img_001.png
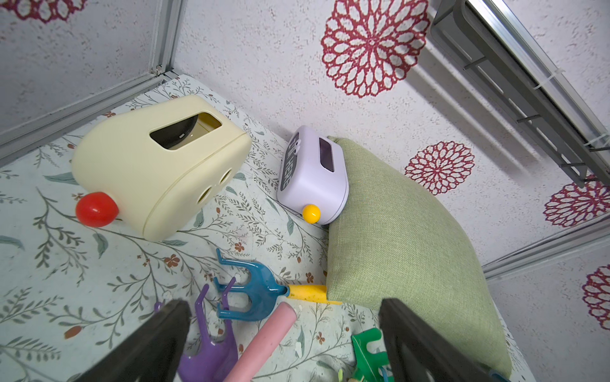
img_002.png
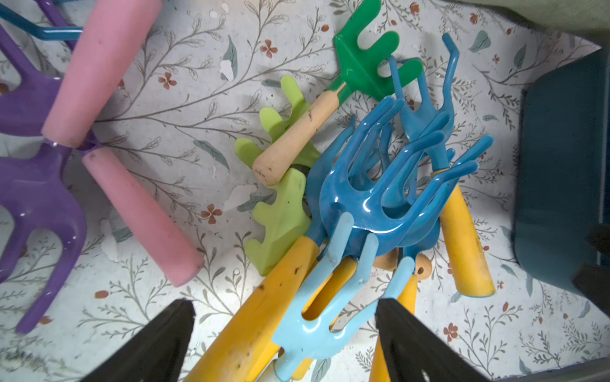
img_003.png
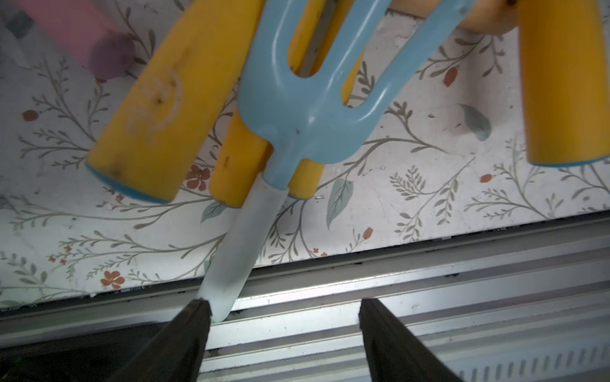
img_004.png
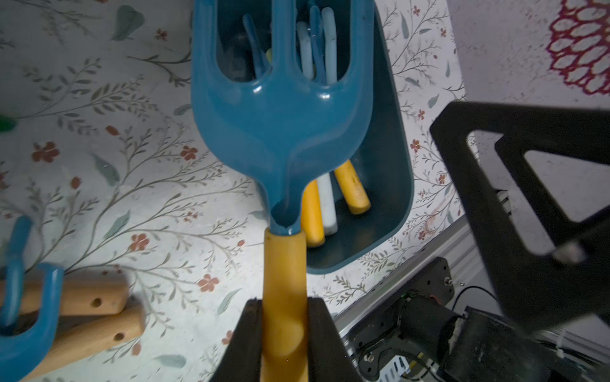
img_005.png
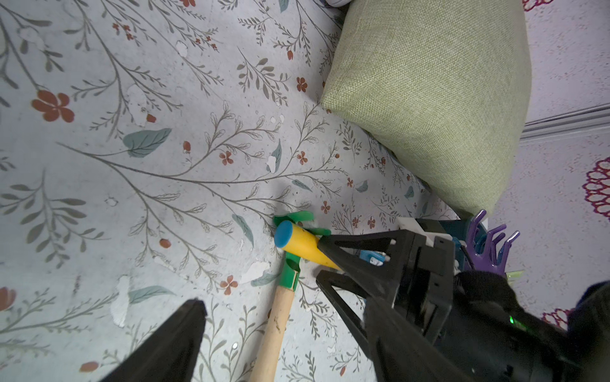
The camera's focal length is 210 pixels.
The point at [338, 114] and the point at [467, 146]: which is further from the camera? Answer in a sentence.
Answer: The more distant is the point at [467, 146].
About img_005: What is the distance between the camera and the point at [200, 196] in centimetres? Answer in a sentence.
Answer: It's about 17.4 centimetres away.
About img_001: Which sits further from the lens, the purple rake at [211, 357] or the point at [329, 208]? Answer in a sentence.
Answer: My answer is the point at [329, 208].
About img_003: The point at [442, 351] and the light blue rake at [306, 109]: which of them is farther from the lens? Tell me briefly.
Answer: the point at [442, 351]
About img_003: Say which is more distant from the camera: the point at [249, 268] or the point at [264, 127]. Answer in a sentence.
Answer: The point at [249, 268] is deeper.
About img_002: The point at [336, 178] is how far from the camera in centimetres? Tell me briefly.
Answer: Around 14.0 centimetres.
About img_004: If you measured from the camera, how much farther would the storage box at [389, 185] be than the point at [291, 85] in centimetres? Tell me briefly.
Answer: By about 16.7 centimetres.
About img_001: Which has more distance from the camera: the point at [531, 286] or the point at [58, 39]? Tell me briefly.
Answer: the point at [531, 286]
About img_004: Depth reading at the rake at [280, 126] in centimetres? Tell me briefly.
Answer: Roughly 8.3 centimetres from the viewpoint.
